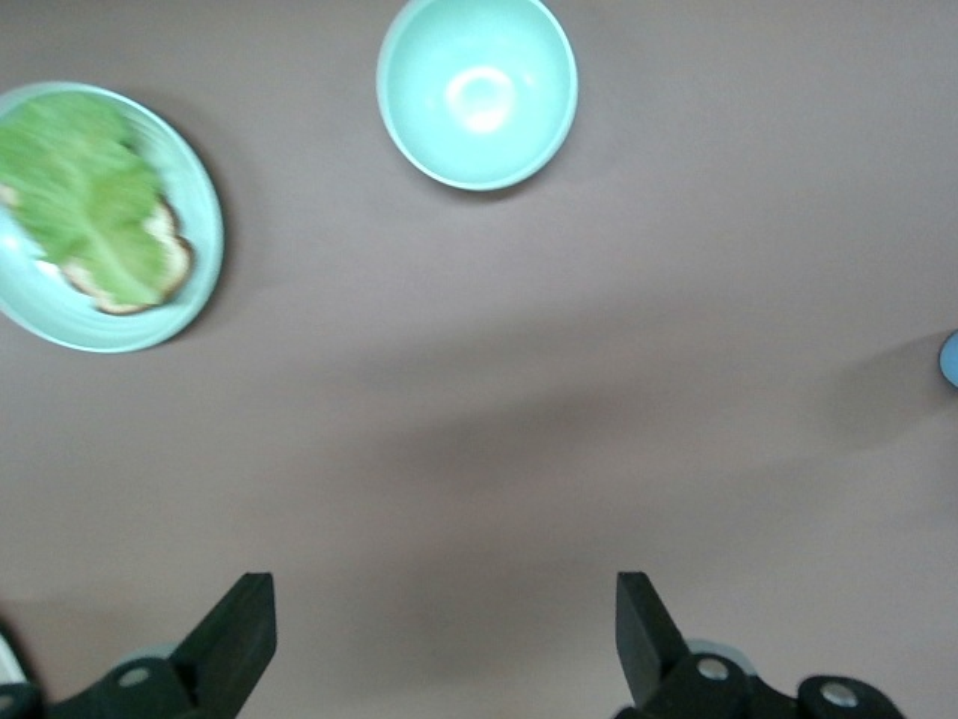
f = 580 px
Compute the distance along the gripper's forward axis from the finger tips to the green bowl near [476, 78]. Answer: That'd be 292 mm.
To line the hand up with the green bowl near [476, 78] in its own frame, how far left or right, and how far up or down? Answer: It's 5 mm to the right and 253 mm up.
